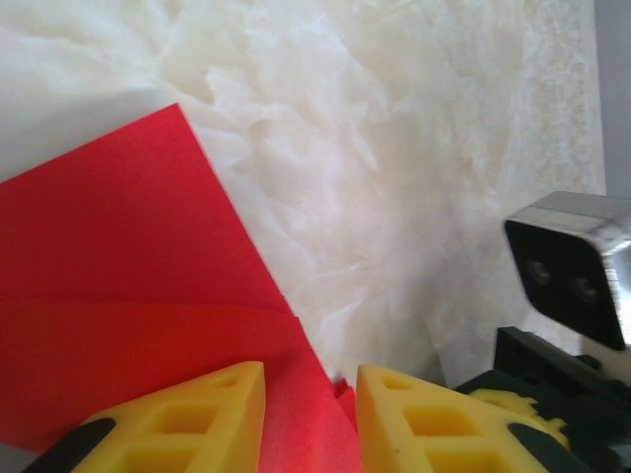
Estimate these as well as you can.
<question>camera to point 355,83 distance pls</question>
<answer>approx. 140 mm</answer>
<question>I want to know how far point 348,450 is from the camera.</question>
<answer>approx. 125 mm</answer>
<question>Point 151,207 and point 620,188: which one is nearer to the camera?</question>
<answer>point 151,207</answer>
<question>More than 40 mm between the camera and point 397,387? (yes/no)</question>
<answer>yes</answer>
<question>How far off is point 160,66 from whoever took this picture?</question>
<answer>approx. 90 mm</answer>
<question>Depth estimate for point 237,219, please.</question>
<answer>approx. 95 mm</answer>
